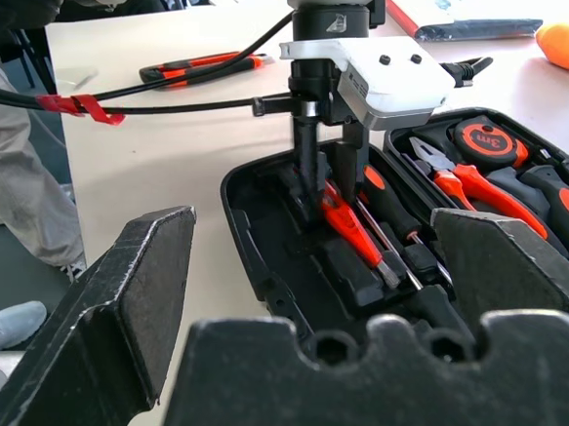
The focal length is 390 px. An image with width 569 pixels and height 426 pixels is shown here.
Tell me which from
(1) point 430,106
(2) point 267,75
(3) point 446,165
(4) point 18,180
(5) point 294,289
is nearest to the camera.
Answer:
(1) point 430,106

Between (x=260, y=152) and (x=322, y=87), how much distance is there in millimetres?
131

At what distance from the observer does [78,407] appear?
0.06m

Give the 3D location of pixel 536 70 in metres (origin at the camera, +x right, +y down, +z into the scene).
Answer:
(0.296, -0.167, 0.443)

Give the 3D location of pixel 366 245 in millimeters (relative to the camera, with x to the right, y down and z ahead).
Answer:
(54, 21, 253)

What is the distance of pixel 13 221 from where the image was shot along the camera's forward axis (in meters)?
0.93

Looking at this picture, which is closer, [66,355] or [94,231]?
[66,355]

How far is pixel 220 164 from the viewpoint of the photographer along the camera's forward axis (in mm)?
343

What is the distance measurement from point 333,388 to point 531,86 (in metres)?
0.48

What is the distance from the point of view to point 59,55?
47.8 cm

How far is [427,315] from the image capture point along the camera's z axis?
0.728 feet

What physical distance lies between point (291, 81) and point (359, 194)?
9.8cm

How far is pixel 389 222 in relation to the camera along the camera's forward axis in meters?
0.27

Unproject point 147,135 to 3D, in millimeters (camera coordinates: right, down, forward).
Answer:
(-131, -74, 372)

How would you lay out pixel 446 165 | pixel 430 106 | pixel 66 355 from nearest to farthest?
pixel 66 355
pixel 430 106
pixel 446 165

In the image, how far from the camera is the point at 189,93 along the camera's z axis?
41.9cm

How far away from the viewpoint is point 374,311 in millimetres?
236

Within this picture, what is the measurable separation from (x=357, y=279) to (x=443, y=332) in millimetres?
187

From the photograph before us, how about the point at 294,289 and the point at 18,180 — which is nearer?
the point at 294,289

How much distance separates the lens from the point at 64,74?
1.464ft

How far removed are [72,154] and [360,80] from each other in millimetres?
287

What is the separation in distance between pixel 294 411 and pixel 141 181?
12.44 inches
